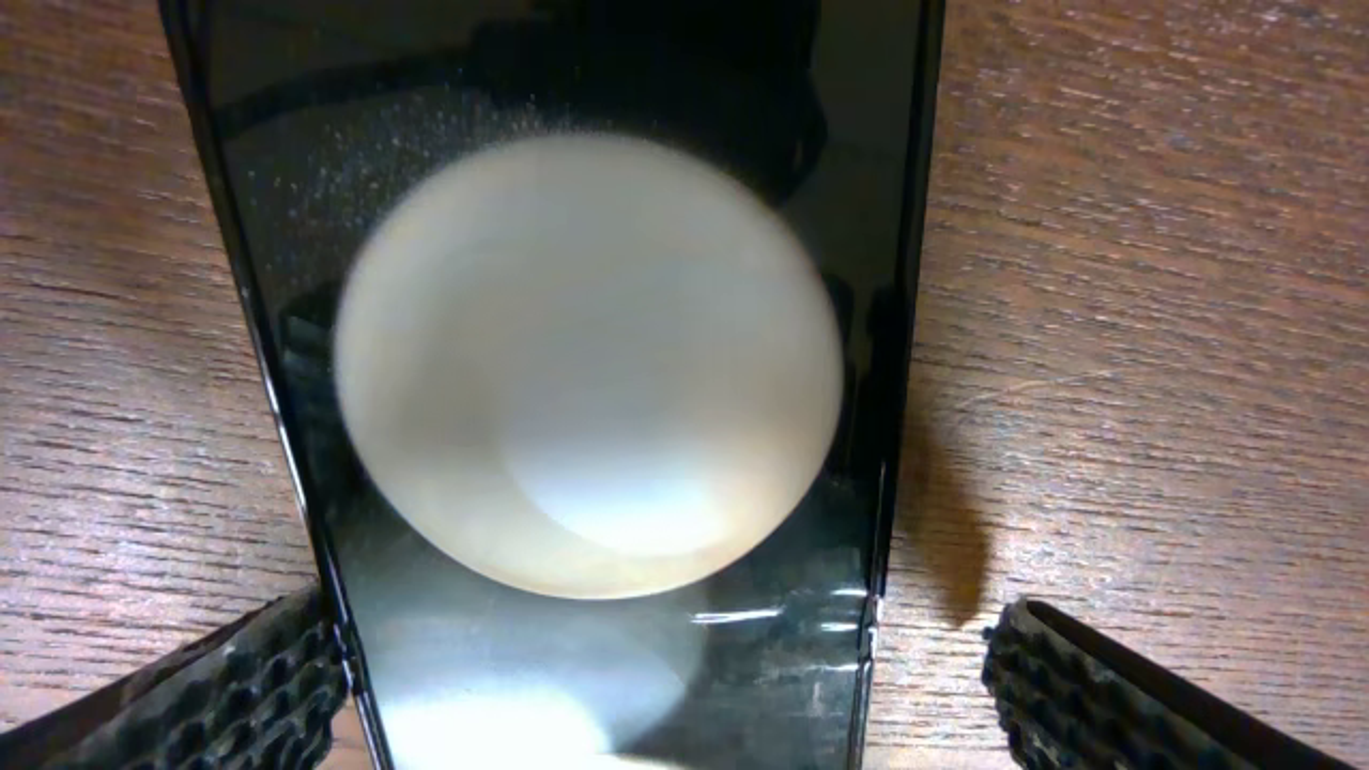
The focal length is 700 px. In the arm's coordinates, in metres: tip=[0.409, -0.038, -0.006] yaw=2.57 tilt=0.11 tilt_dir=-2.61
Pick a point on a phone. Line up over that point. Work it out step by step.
Phone: pixel (706, 674)
Going straight down, the gripper lands at: (678, 625)
Error right in the picture ≈ 0.005 m
Error up in the picture ≈ -0.009 m
Picture right, in the arm's axes = (cos(yaw), sin(yaw)) = (cos(2.57), sin(2.57)) = (-0.841, 0.541)
Picture up, in the arm's axes = (-sin(yaw), cos(yaw)) = (-0.541, -0.841)
Move = error right × picture right + error up × picture up = 0.005 × (-0.841, 0.541) + (-0.009) × (-0.541, -0.841) = (0.001, 0.010) m
Target = tip + move = (0.409, -0.038) + (0.001, 0.010) = (0.410, -0.028) m
Distance to move = √(0.001² + 0.010²) = 0.010 m
Already lined up (within 0.02 m)? 0.010 < 0.02, so yes
